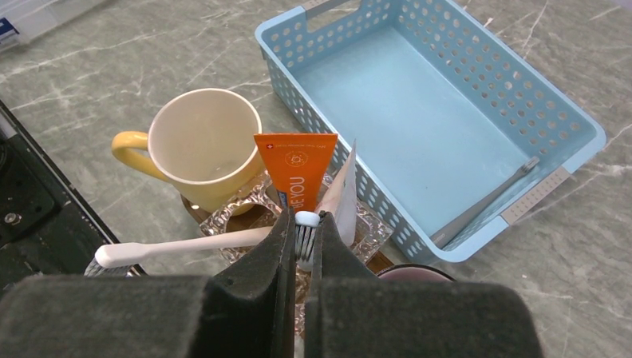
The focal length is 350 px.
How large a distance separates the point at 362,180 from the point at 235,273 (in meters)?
0.247

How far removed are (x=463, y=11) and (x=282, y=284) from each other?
1.295ft

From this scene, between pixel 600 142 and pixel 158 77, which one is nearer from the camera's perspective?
pixel 600 142

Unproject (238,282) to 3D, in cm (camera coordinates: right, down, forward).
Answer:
(-1.7, 2.2, 7.5)

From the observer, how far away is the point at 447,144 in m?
0.394

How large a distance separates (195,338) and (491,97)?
431 mm

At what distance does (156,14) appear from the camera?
474mm

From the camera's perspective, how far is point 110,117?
40.5 cm

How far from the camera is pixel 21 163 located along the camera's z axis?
36.8cm

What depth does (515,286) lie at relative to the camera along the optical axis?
33.2cm

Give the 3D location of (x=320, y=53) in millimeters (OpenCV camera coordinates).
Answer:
(5, -156, 431)

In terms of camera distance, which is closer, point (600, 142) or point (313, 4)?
point (600, 142)

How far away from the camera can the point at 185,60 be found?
17.39 inches

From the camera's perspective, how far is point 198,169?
1.016 ft

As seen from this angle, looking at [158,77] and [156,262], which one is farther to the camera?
[158,77]

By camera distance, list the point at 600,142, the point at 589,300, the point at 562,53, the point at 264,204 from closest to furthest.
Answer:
the point at 264,204 < the point at 600,142 < the point at 589,300 < the point at 562,53

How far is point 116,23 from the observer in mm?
466

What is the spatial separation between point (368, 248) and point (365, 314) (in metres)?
0.210

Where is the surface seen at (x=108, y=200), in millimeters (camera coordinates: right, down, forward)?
(-217, 22, 363)

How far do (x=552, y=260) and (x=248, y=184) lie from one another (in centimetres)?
31.1

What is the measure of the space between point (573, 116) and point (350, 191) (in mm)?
278

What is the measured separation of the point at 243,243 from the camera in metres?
0.231

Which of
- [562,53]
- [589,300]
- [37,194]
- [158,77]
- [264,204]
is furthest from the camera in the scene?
[562,53]
